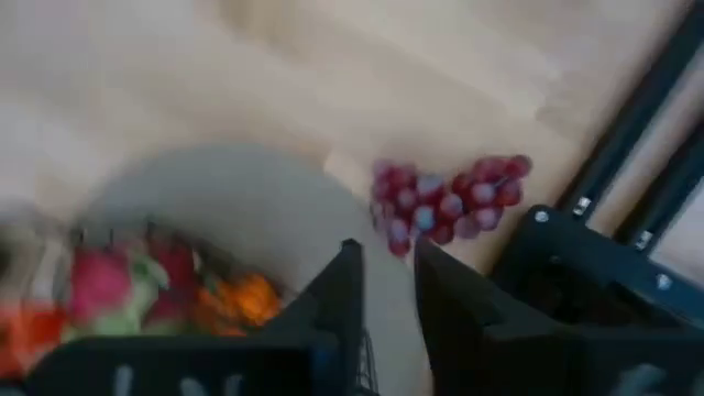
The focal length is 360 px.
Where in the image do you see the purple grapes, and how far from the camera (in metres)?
(447, 204), 0.259 metres

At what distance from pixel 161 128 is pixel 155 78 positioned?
0.045 m

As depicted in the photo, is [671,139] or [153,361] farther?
[671,139]

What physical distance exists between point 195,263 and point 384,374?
206 millimetres

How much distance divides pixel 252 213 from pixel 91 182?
6.67 inches

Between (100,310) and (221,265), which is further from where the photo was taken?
(221,265)

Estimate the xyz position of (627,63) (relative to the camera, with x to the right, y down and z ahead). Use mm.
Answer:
(223, -108, 280)

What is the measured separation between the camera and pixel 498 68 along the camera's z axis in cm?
29.1

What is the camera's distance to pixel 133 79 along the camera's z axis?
0.327m

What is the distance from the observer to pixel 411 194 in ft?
0.885

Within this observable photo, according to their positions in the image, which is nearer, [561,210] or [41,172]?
[561,210]

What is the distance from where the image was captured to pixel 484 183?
264 millimetres

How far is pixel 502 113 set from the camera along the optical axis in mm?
296

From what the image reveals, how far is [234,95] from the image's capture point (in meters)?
0.319

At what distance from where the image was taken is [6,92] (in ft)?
1.124

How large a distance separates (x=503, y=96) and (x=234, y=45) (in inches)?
9.34

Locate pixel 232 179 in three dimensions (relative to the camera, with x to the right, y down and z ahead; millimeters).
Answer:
(-110, -17, 330)

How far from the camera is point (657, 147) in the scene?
0.274m
